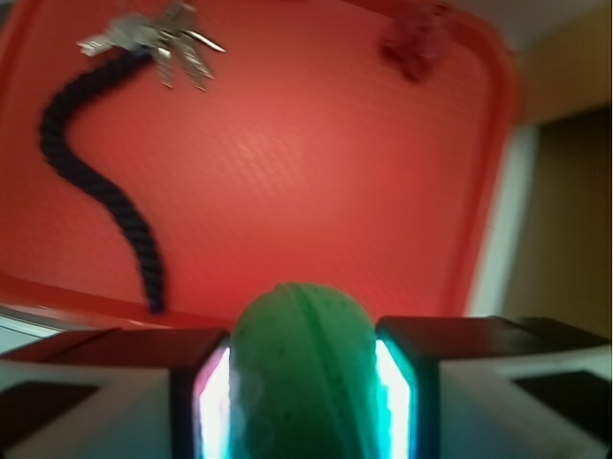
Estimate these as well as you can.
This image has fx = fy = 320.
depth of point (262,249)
Approx. 0.25 metres
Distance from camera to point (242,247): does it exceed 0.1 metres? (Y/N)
Y
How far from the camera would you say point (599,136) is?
Approx. 0.22 metres
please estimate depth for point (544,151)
Approx. 0.27 metres
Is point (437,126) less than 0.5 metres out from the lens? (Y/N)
Y
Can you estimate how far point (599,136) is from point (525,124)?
Approx. 0.06 metres
